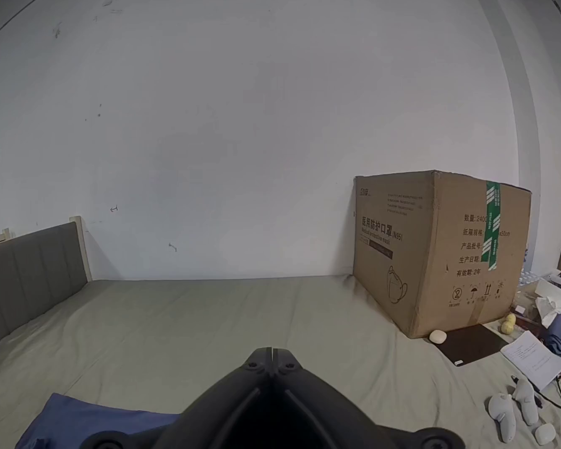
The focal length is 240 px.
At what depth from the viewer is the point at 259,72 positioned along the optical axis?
1.044m

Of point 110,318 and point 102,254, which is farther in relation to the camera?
point 102,254

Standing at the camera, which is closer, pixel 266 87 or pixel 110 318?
pixel 110 318

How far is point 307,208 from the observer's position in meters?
1.161

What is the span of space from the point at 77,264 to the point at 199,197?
2.681 feet

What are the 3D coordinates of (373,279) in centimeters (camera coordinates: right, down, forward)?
(39.6, 22.4, 94.3)

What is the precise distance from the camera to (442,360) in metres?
0.484

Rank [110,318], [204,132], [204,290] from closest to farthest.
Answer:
1. [110,318]
2. [204,290]
3. [204,132]

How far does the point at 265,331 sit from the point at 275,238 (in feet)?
1.806

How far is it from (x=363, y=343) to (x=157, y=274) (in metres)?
1.068

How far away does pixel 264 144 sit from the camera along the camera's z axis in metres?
1.103

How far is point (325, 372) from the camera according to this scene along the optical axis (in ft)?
1.639

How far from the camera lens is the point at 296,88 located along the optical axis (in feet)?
3.503

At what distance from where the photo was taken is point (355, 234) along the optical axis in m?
1.195

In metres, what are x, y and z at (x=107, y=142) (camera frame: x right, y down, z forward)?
(-0.926, -0.479, 1.035)

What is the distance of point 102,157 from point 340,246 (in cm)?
137.8

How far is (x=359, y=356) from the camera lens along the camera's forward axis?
0.551m

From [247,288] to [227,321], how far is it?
0.956ft

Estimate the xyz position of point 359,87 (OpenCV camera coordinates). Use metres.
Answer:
(0.411, -0.718, 1.078)

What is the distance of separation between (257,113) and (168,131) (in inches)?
17.55

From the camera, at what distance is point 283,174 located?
1.130m

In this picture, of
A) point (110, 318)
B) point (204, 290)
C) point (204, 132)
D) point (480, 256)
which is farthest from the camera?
point (204, 132)

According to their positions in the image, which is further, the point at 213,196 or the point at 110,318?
the point at 213,196
